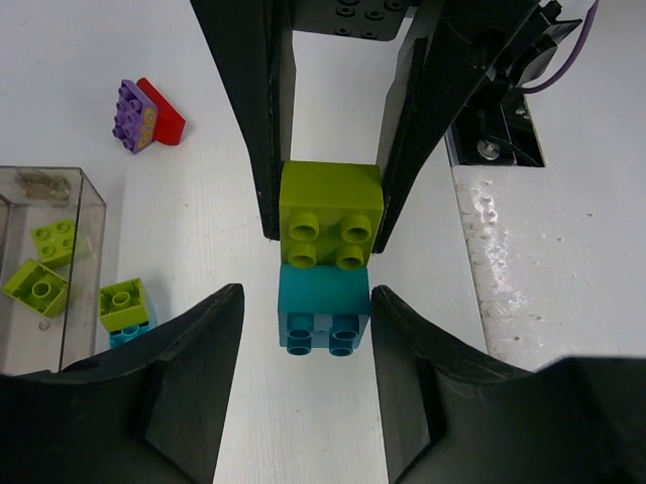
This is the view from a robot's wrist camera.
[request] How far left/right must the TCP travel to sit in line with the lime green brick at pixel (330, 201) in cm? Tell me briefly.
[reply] 0.9 cm to the right, roughly.
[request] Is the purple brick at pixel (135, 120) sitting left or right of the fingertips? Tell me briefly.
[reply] The answer is left.
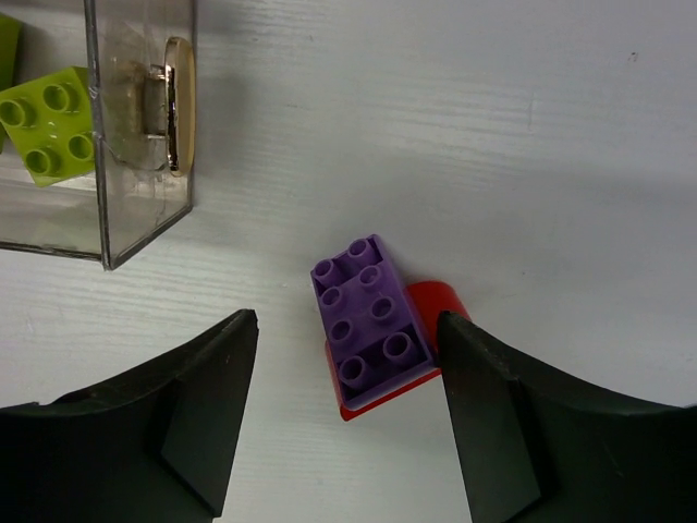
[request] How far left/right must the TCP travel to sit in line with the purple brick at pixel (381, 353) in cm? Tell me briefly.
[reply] 1.2 cm to the right, roughly.
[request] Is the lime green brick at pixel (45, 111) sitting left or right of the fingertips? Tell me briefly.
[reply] The answer is left.
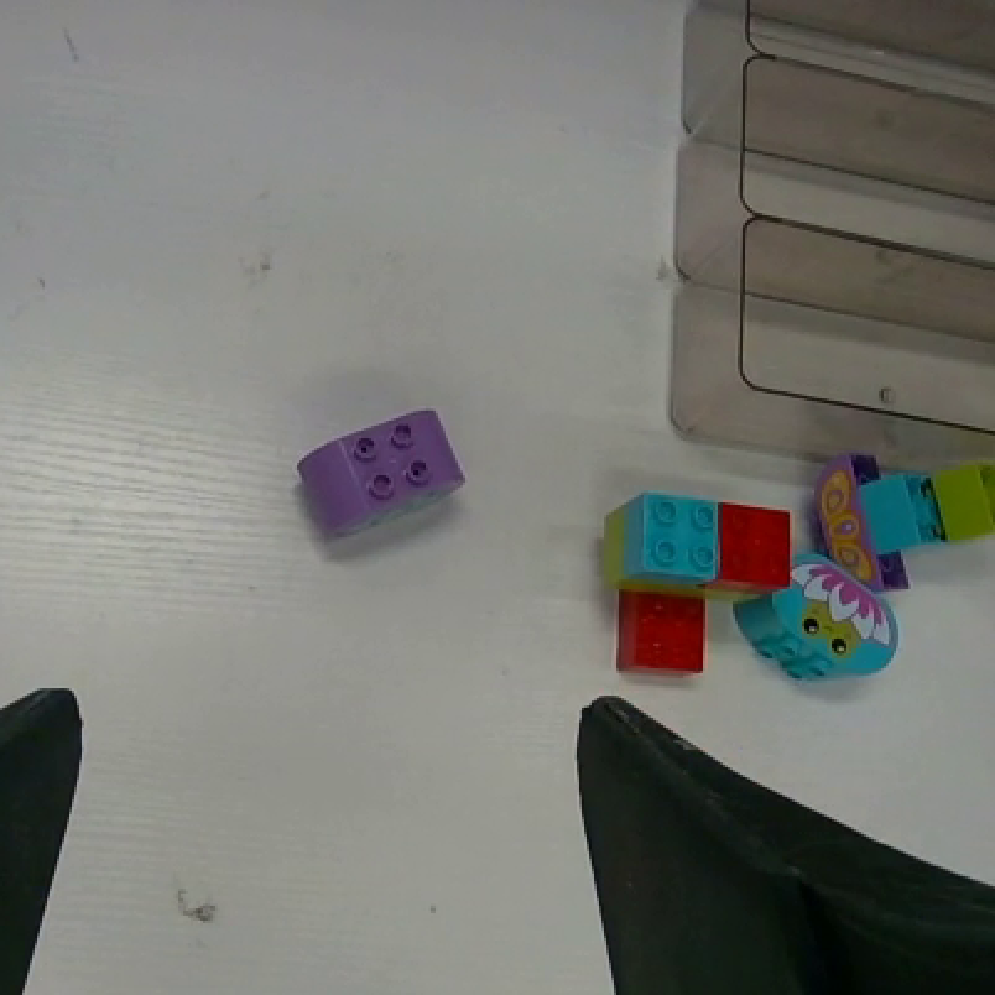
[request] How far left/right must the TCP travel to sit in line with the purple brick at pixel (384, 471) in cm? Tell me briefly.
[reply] 1.5 cm to the right, roughly.
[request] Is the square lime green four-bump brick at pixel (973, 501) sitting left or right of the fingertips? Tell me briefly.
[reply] The answer is right.
